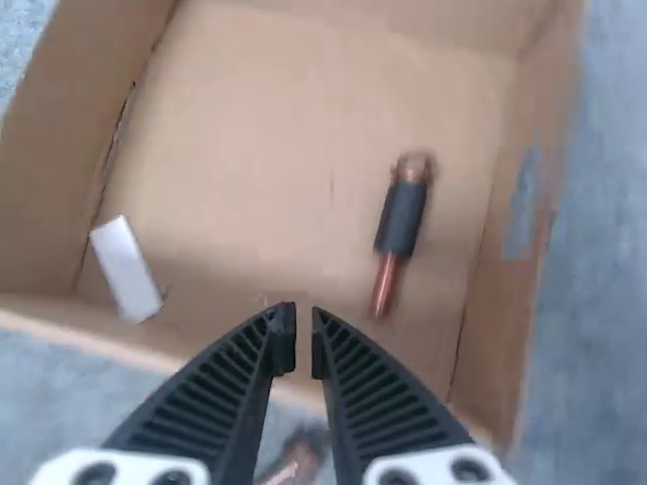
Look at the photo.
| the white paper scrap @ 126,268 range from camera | 21.6 centimeters |
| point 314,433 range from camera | 20.3 centimeters |
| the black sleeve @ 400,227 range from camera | 20.1 centimeters |
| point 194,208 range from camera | 22.2 centimeters |
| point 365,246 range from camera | 21.6 centimeters |
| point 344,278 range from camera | 21.4 centimeters |
